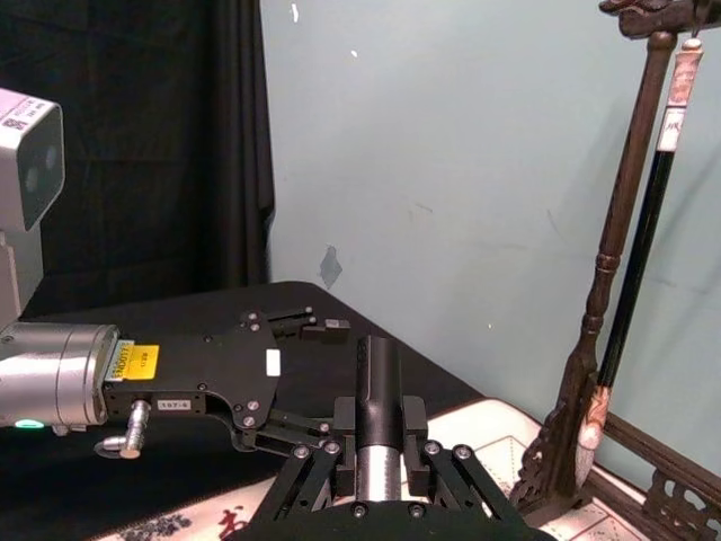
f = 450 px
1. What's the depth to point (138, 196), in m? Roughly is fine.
0.78 m.
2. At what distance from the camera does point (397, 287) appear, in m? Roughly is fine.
0.60 m.
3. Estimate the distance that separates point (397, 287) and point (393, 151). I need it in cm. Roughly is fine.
18 cm.
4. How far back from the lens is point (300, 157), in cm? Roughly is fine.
77 cm.
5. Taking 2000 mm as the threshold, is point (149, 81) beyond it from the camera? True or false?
False.
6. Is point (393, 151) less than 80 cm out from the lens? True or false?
True.
